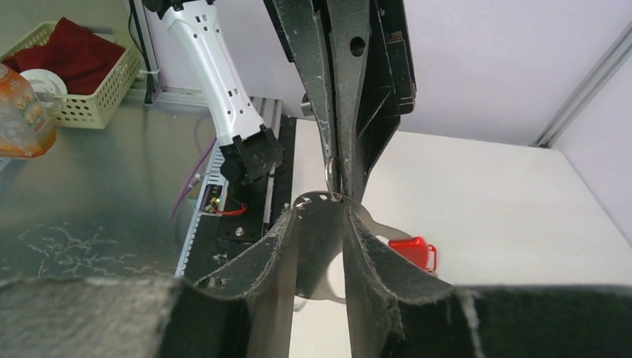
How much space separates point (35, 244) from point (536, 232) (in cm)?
87.2

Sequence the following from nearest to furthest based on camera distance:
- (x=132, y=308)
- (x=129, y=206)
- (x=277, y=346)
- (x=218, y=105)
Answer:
(x=132, y=308) → (x=277, y=346) → (x=218, y=105) → (x=129, y=206)

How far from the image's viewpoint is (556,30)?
69.4 centimetres

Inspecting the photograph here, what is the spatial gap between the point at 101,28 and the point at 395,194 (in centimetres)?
76.0

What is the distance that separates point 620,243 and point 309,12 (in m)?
0.83

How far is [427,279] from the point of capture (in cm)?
7.6

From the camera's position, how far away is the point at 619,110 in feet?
2.33

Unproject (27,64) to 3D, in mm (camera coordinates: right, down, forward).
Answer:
(-566, -225, 661)

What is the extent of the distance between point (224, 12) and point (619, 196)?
0.92 metres

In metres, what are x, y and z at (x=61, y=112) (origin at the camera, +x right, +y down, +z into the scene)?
(-0.480, -0.125, 0.632)

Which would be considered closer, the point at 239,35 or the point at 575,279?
the point at 575,279

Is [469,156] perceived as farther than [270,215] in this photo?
Yes

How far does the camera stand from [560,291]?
3.3 cm

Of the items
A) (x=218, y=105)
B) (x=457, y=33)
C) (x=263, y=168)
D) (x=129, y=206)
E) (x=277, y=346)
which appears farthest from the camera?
(x=457, y=33)

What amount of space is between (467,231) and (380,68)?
21.08 inches

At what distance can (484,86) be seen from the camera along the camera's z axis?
2.603 ft

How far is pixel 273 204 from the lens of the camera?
2.027 ft

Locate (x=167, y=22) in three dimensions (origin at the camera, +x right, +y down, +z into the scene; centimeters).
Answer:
(-19.8, -20.9, 44.5)

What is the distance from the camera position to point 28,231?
1.671ft

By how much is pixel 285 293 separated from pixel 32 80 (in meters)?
0.80

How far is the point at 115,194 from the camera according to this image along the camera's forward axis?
575 millimetres

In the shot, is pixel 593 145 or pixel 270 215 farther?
pixel 593 145

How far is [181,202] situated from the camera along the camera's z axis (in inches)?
23.07
